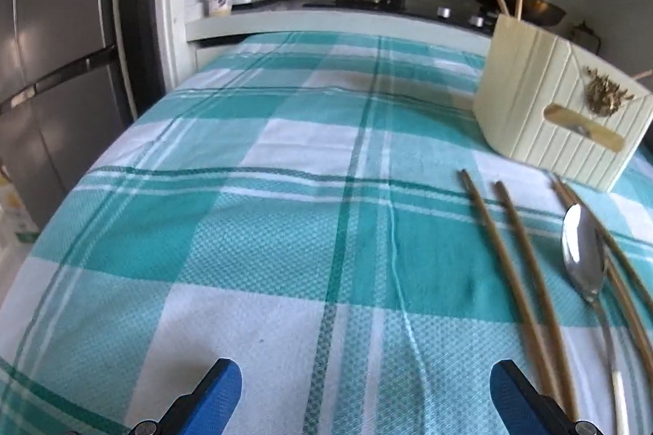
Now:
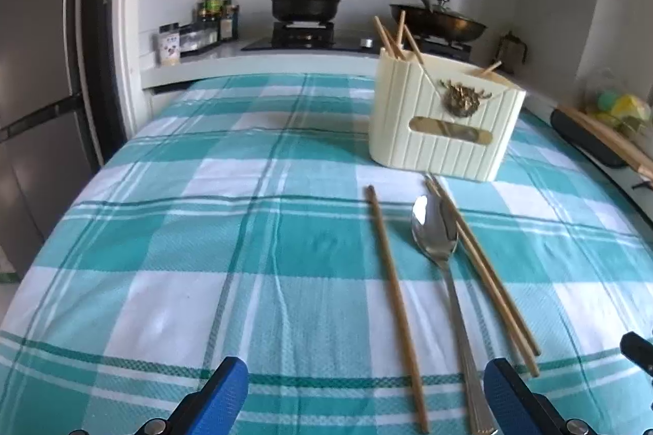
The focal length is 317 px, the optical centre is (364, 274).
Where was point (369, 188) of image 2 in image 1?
[498, 184]
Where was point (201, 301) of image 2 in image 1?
[285, 351]
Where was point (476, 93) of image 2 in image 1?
[620, 92]
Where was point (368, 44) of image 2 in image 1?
[445, 13]
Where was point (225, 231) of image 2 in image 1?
[315, 229]
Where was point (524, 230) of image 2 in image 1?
[647, 259]
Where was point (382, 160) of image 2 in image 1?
[502, 149]
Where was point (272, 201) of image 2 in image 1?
[378, 187]
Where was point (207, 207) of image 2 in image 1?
[281, 187]
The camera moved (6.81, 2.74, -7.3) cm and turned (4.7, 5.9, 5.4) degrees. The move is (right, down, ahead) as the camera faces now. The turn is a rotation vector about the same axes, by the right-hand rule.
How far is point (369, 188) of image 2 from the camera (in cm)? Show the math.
Same point in image 1: (498, 184)
Lens distortion: too large to triangulate
Depth by eye ≈ 30.9 cm
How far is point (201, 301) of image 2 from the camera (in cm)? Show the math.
Same point in image 1: (285, 351)
Lens distortion: too large to triangulate
Depth by eye ≈ 19.3 cm
